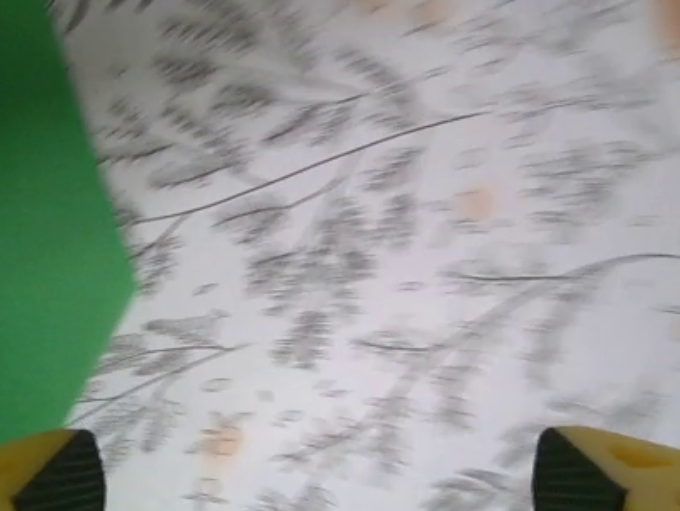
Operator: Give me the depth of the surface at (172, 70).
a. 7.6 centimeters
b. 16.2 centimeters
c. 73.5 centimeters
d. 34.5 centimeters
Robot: b
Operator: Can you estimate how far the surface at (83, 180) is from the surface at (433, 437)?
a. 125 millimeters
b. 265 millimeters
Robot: a
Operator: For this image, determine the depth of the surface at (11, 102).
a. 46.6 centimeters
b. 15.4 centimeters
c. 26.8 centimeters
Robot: b
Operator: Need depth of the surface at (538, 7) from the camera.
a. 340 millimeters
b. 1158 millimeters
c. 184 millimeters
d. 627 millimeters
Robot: c
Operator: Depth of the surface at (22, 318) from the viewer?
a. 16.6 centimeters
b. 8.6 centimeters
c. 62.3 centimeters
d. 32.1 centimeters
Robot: a
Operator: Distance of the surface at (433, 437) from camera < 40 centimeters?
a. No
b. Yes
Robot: b
